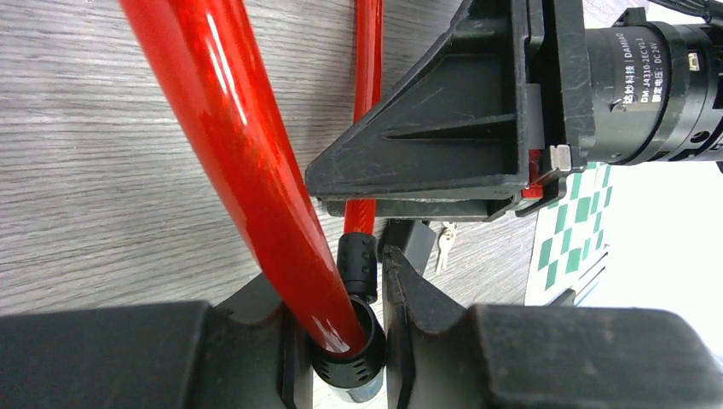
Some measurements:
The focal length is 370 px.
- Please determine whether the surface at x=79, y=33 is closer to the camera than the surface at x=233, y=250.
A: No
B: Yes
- B
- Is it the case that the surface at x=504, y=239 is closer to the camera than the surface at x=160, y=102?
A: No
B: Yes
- A
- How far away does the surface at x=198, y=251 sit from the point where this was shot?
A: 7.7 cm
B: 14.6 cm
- B
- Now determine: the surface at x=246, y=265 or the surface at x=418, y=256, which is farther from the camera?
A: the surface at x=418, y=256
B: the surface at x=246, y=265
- A
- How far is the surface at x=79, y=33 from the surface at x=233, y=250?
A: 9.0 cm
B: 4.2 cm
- A
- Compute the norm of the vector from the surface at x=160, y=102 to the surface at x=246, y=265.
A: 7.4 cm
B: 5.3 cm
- A
